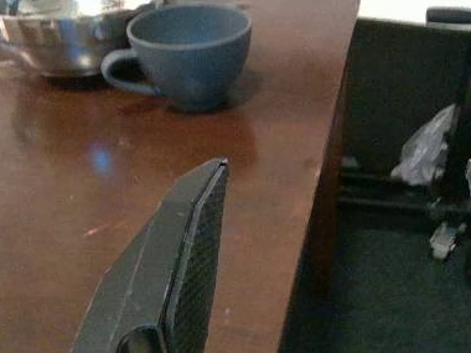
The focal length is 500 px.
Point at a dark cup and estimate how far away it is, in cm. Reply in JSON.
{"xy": [177, 55], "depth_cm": 35.9}
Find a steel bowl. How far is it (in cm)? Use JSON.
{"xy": [65, 1], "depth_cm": 49.2}
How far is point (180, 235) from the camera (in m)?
0.080
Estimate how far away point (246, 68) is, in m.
0.458
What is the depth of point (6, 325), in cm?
23.3
